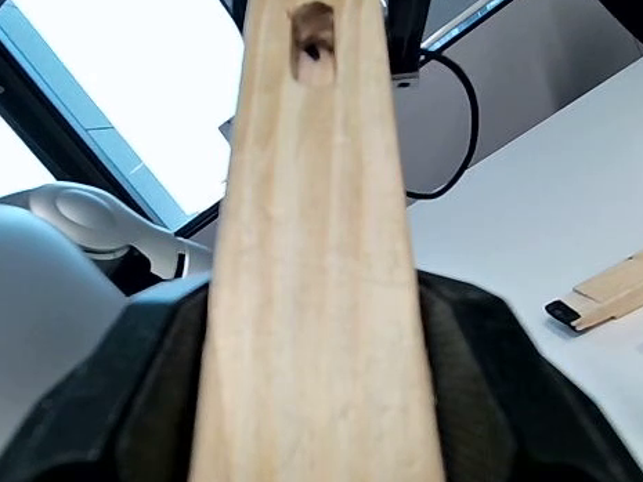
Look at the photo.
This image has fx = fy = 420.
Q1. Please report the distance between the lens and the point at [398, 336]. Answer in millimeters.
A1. The depth is 71 millimeters.

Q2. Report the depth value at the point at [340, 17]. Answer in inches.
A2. About 4.1 inches from the camera.

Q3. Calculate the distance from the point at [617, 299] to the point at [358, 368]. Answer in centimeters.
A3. Just about 33.8 centimeters.

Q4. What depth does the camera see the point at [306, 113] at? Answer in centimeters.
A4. Depth: 9.4 centimeters.

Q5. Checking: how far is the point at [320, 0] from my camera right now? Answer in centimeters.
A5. 10.7 centimeters from the camera.

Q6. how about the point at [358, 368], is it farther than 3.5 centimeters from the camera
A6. Yes.

